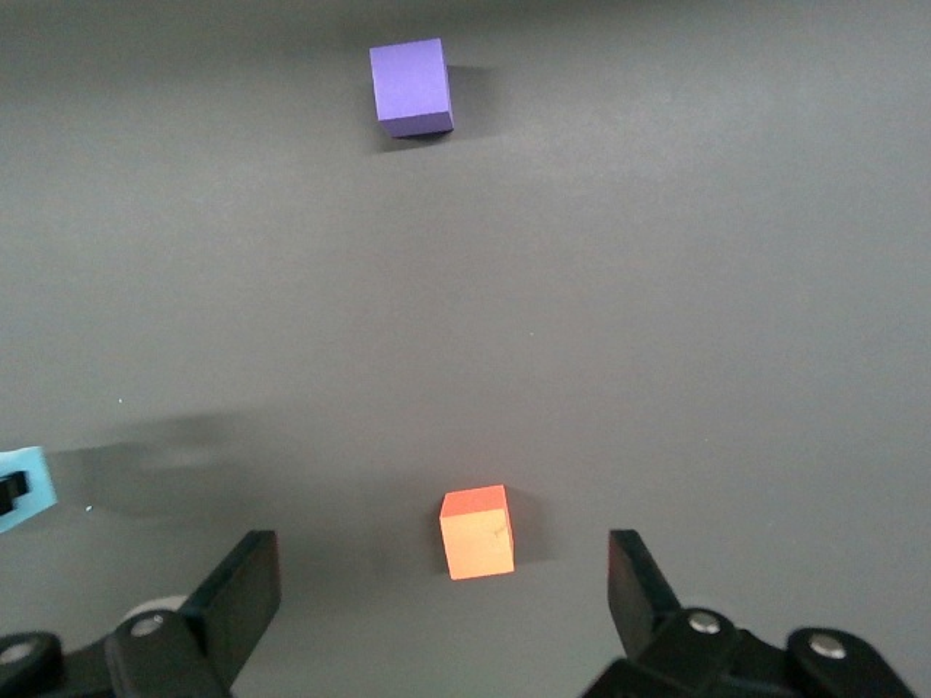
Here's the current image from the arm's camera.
Width of the purple block at pixel <409, 71> please. Answer in a sentence. Answer: The breadth of the purple block at pixel <409, 71> is about 6.1 cm.
width of the orange block at pixel <473, 515>? Answer in a sentence. Answer: In reality, the orange block at pixel <473, 515> is 6.4 cm wide.
Next, the distance between the purple block at pixel <409, 71> and the orange block at pixel <473, 515>. Answer in a sentence. Answer: Going straight from the purple block at pixel <409, 71> to the orange block at pixel <473, 515> covers 39.6 cm.
